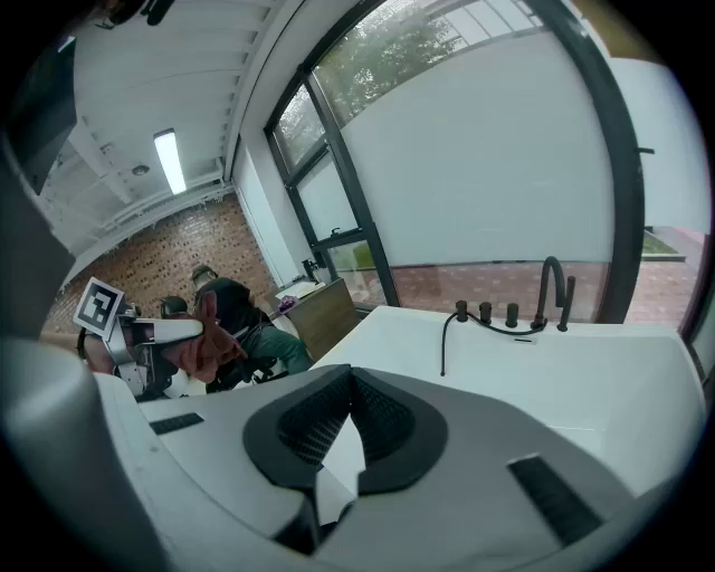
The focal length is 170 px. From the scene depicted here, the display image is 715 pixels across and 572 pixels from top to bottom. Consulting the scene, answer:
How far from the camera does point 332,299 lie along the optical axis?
117.4 centimetres

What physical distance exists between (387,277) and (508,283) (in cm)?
91.0

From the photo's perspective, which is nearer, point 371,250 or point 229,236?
point 371,250

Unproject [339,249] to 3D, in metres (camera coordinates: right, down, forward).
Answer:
(-0.135, -0.391, 1.825)

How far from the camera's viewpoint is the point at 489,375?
53.6 centimetres

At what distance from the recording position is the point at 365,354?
34.89 inches

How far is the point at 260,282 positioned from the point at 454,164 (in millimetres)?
3123

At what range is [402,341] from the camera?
870 millimetres

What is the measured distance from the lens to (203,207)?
7.088 feet

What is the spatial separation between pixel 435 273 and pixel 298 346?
43.40 inches

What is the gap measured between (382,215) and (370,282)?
70.0 cm

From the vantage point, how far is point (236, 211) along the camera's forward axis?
249.5cm

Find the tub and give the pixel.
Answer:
[536, 380]

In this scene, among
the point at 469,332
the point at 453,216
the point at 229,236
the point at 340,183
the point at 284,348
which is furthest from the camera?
the point at 229,236

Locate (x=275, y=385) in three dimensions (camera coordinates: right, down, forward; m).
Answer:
(-0.039, 0.052, 0.075)

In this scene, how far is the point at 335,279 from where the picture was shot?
47.58 inches

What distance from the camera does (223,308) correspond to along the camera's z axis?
3.416 ft
